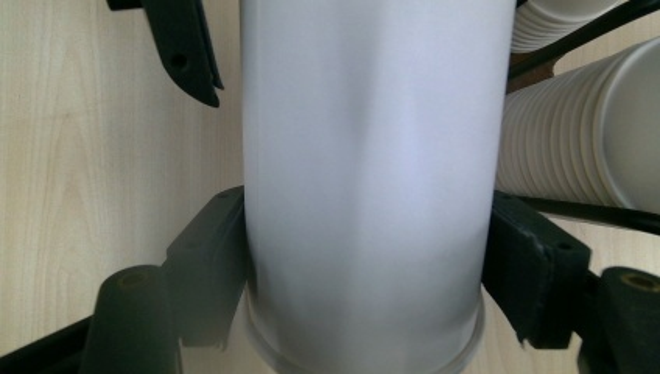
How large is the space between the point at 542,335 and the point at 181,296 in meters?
0.073

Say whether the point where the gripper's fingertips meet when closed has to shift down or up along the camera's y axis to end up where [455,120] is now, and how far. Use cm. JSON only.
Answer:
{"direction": "up", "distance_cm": 1.9}

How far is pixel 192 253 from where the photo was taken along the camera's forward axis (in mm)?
67

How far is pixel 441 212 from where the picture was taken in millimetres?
66

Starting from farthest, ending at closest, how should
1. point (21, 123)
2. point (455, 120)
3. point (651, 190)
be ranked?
point (21, 123) > point (651, 190) > point (455, 120)

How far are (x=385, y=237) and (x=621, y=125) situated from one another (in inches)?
4.21

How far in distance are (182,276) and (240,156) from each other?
0.512ft

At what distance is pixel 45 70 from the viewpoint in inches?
7.84

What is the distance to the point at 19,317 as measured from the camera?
0.654 feet

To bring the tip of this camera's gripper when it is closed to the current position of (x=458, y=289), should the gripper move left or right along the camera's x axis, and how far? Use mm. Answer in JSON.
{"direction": "right", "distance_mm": 19}

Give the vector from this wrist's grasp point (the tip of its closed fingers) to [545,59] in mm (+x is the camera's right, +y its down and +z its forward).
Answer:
(87, -63, 37)

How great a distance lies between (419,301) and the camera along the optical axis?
68 millimetres

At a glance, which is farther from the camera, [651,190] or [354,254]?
[651,190]

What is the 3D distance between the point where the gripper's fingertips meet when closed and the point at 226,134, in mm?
129

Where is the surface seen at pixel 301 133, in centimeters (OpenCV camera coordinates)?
(-0.5, -1.0, 6.3)

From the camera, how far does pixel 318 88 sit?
0.195 feet

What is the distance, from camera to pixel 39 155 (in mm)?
199

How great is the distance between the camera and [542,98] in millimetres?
155

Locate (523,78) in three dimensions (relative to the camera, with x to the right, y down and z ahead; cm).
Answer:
(12.8, -7.1, 22.2)

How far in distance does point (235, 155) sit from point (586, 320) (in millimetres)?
189

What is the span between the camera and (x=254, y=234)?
0.253 feet

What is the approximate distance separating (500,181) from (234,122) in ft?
0.525

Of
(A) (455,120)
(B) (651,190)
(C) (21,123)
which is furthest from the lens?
(C) (21,123)

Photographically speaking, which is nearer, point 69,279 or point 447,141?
point 447,141

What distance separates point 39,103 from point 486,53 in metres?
0.244

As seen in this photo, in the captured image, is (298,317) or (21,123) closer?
(298,317)

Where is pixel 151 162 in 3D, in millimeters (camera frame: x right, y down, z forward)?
(-109, -14, 207)
